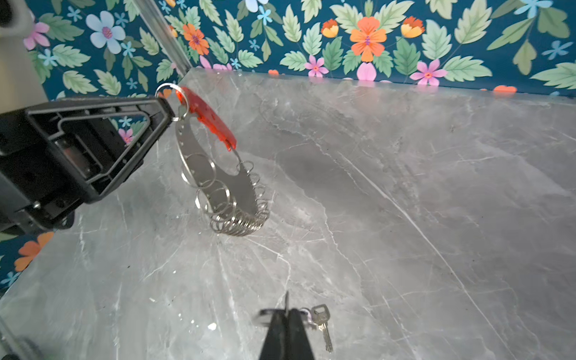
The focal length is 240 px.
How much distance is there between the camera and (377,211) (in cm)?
37.9

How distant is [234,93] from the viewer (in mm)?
644

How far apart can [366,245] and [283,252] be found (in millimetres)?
128

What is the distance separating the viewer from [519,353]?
25.8 centimetres

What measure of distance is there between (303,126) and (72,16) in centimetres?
59.5

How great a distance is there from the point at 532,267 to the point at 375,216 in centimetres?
18.8

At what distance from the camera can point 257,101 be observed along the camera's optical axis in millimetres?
598

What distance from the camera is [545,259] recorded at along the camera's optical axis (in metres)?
0.294

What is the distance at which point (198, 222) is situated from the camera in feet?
1.496

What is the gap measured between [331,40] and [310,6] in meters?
0.075

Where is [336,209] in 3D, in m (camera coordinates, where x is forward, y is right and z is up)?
(0.398, 0.081, -0.046)

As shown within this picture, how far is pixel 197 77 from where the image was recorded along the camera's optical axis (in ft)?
2.421

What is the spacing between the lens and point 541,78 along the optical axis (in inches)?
16.17

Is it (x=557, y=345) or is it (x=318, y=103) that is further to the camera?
(x=318, y=103)

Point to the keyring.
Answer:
(219, 171)

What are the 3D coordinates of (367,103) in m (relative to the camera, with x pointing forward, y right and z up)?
(0.501, 0.166, 0.149)

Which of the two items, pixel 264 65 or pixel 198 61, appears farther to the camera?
pixel 198 61

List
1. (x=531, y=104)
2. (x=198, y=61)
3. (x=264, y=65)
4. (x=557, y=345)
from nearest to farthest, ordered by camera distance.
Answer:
(x=557, y=345)
(x=531, y=104)
(x=264, y=65)
(x=198, y=61)
